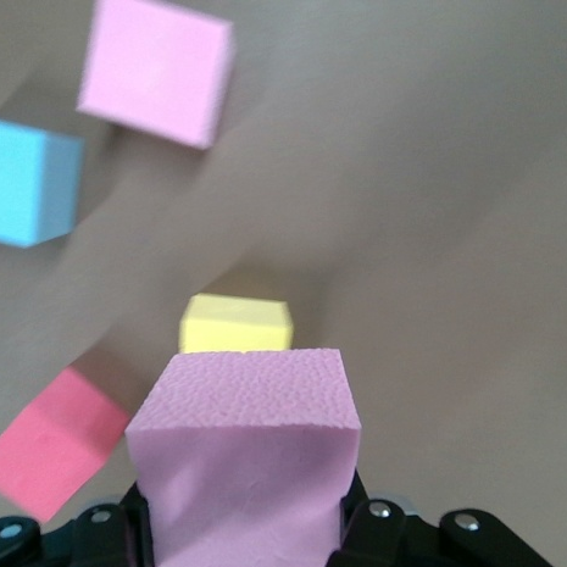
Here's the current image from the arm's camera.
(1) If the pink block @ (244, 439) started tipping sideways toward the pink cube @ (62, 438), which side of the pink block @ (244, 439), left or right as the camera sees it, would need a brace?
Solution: left
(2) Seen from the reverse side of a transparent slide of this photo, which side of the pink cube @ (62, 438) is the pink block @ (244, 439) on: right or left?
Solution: left
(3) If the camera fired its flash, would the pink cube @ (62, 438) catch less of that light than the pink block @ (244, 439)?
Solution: yes
